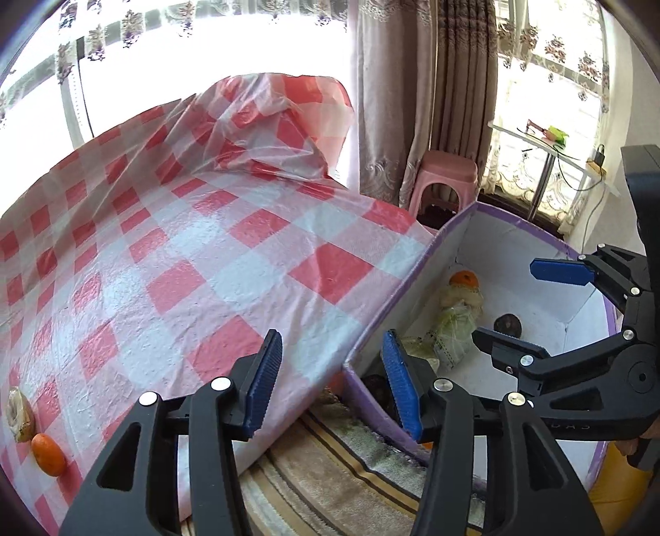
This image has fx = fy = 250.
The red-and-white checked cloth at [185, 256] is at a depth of 25cm.
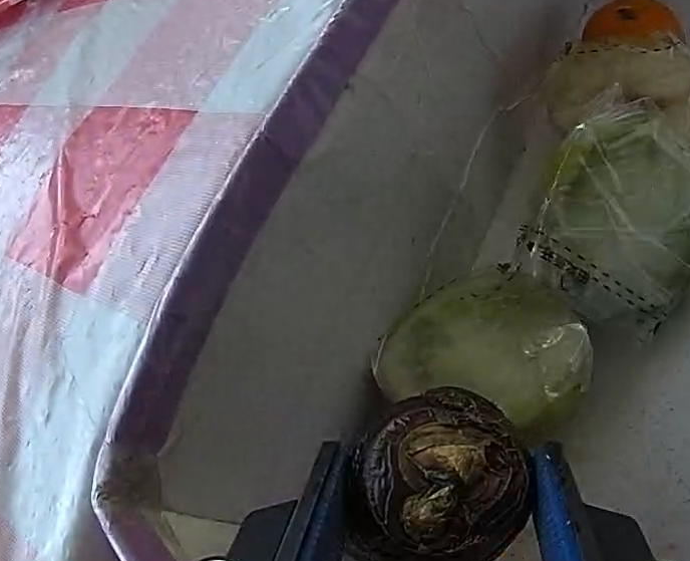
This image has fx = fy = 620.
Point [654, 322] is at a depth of 18cm.
